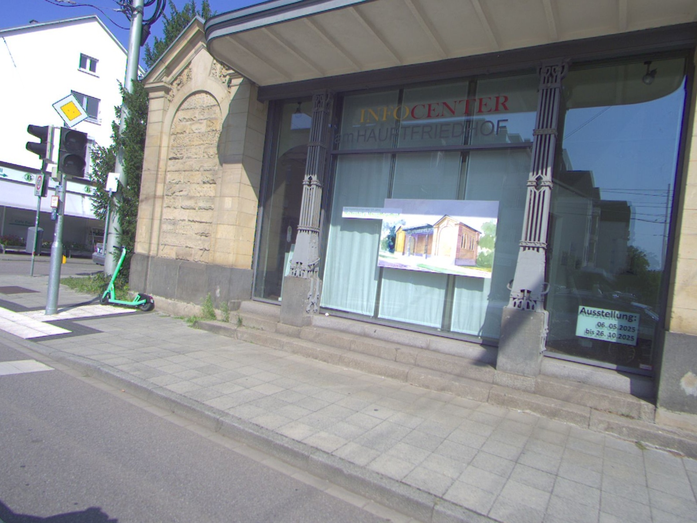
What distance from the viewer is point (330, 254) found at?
7.31 m

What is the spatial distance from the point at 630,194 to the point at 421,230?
517 centimetres

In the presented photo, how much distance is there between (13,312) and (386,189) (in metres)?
6.76

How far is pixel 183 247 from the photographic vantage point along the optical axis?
8.31 m

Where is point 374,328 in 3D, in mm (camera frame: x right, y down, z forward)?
(382, 946, 6219)

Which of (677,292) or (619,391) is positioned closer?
(677,292)

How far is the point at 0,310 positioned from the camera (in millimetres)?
7679

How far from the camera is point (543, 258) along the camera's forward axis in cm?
494

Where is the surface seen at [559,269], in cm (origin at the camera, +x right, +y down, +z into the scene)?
(347, 14, 696)

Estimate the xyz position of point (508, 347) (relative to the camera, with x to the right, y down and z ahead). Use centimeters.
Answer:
(189, 98, 499)

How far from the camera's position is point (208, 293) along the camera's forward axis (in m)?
7.75

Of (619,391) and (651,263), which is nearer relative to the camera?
(619,391)

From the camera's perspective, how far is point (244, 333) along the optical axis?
266 inches

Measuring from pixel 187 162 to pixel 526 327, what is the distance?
22.1 feet

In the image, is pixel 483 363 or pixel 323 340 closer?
pixel 483 363

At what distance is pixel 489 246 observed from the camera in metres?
5.73

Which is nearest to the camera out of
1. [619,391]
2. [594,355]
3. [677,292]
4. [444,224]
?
[677,292]

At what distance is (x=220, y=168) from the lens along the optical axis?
7.84m

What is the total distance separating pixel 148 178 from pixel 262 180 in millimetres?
2689

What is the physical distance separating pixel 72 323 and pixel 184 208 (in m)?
2.67

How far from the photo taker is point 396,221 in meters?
6.46

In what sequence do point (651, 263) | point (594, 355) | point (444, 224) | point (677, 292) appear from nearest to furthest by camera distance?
point (677, 292), point (594, 355), point (444, 224), point (651, 263)

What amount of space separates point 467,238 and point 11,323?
7.07m
